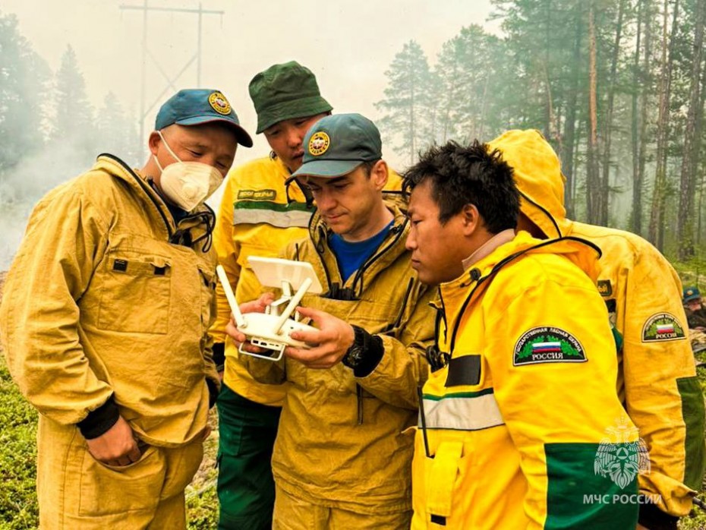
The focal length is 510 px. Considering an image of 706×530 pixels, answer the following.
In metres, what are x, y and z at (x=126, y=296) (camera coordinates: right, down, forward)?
(-0.88, 0.12, 2.01)

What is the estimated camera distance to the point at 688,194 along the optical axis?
16.6m

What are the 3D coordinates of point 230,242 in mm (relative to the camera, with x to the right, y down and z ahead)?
(-752, -137, 3160)

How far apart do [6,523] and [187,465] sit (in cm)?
281

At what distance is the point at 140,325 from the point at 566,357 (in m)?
1.55

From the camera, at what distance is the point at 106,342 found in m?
1.99

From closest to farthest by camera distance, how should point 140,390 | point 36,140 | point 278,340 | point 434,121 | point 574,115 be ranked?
point 278,340 < point 140,390 < point 574,115 < point 36,140 < point 434,121

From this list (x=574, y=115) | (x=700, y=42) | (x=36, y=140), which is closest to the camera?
(x=700, y=42)

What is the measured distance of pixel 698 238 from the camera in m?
21.3

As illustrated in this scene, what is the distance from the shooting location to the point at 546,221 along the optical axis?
1989 millimetres

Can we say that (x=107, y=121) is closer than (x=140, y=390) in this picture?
No

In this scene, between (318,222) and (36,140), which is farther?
(36,140)

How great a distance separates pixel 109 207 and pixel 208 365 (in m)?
0.89

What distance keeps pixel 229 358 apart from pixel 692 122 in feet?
58.7

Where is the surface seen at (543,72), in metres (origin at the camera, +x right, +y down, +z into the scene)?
(7.64, -7.70, 20.59)

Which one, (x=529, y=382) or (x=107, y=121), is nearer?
(x=529, y=382)

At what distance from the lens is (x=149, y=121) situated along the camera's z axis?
35094 millimetres

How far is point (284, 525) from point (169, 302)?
3.48ft

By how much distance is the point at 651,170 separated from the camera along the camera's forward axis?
37.8 m

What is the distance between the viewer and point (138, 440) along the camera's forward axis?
199cm

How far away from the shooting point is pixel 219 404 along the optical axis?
3.01 m

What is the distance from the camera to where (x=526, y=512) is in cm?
140

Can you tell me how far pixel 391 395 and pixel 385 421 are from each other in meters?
0.18
